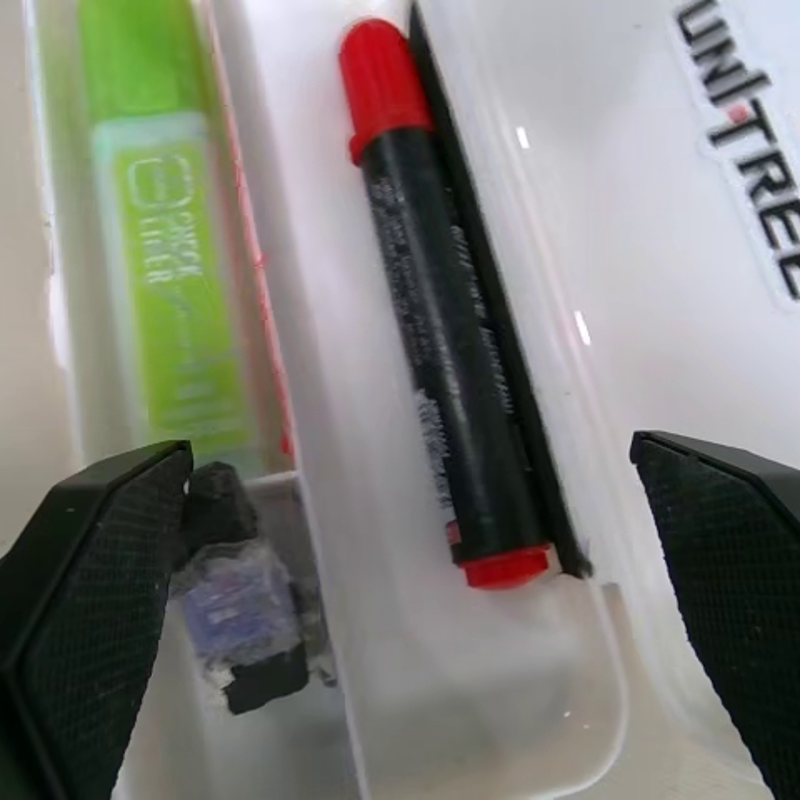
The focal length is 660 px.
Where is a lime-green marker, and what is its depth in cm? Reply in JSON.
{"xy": [165, 249], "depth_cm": 12.8}
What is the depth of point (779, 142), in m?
0.11
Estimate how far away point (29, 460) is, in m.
0.14
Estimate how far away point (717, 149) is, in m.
0.12
